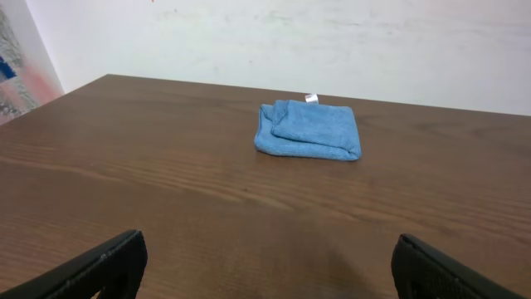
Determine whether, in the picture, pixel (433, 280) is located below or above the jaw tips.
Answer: Below
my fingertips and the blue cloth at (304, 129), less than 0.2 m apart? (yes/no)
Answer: No
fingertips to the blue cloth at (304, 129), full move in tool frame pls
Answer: 0.057 m right, 0.084 m down and 0.318 m forward
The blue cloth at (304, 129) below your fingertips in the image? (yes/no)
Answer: No
